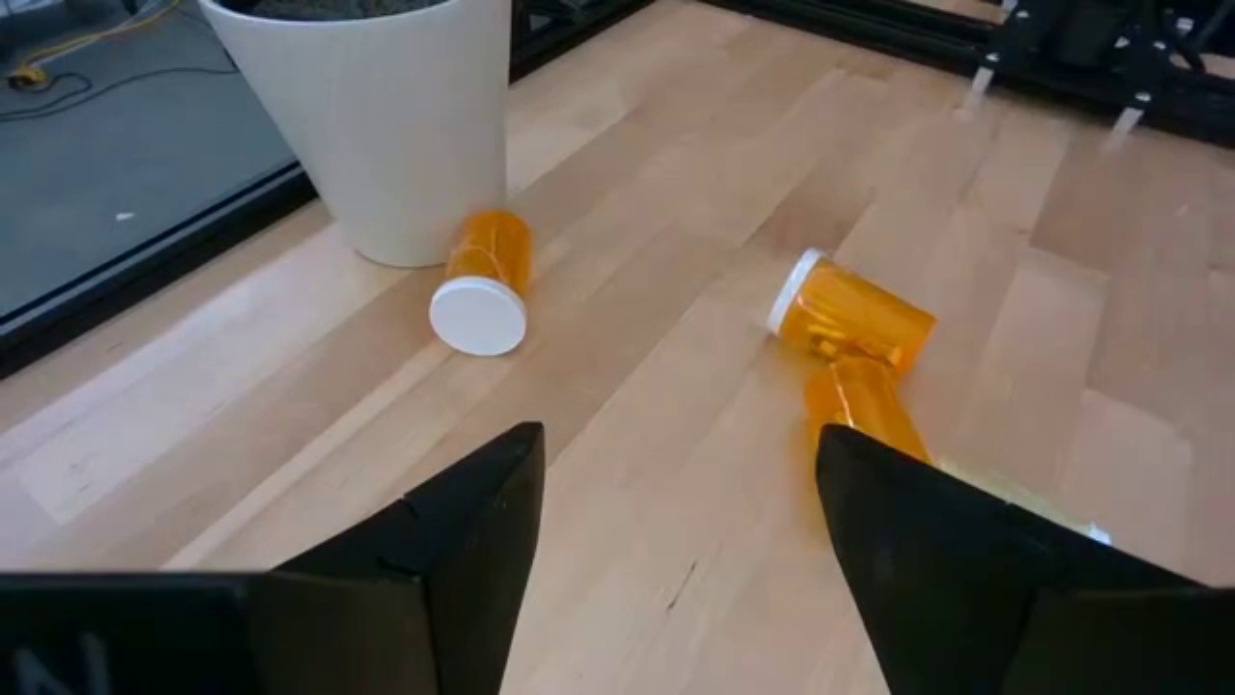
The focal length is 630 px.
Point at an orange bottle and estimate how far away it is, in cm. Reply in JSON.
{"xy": [477, 309], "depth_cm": 29.2}
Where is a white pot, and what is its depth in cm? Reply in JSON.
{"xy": [379, 87], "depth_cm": 26.2}
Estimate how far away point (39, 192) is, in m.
1.876
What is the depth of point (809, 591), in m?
0.240
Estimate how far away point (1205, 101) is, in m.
0.470
